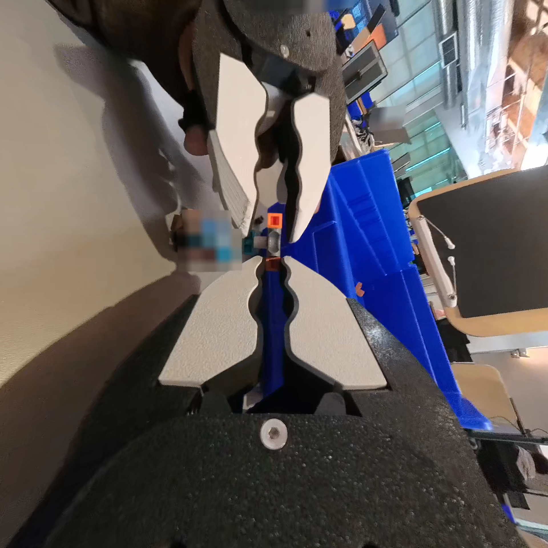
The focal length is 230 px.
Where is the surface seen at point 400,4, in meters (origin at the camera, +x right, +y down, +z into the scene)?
(2.707, -5.765, 4.917)

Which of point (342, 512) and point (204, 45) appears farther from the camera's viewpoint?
point (204, 45)

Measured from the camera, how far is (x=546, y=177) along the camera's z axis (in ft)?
1.553

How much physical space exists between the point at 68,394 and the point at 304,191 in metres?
0.162

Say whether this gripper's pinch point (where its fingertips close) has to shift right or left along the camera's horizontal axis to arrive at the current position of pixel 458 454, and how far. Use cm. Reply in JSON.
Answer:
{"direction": "right", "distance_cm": 4.1}

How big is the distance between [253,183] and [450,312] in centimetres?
50.9

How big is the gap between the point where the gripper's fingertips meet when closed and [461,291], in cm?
49.0

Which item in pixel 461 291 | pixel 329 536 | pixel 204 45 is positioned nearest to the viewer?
pixel 329 536

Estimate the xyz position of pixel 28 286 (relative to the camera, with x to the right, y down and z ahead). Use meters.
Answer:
(-0.119, 0.006, 0.111)

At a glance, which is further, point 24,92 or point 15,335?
point 24,92

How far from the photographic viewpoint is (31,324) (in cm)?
10.8

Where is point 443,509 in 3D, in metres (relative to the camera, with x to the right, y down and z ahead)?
(0.030, 0.042, 0.041)

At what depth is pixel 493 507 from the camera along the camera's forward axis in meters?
0.044

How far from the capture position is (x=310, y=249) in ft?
0.652

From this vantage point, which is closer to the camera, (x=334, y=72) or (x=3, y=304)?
(x=3, y=304)

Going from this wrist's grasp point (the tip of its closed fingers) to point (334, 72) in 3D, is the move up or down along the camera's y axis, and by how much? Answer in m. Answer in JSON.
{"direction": "up", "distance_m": 0.120}

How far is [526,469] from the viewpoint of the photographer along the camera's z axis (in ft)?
7.494

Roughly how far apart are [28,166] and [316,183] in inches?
6.37

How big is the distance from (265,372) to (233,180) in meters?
0.157

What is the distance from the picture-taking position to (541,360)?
4857 mm

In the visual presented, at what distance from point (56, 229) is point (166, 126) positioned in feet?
0.475

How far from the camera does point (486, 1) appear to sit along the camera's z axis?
3.605m

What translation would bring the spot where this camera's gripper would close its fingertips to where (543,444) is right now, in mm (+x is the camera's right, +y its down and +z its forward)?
(1174, 752, 859)

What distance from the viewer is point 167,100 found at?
0.230 metres

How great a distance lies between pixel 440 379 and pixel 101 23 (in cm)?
54.1

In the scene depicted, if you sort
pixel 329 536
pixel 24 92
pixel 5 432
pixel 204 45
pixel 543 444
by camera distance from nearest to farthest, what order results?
pixel 329 536, pixel 5 432, pixel 204 45, pixel 24 92, pixel 543 444

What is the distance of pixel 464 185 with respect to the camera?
52.2 centimetres
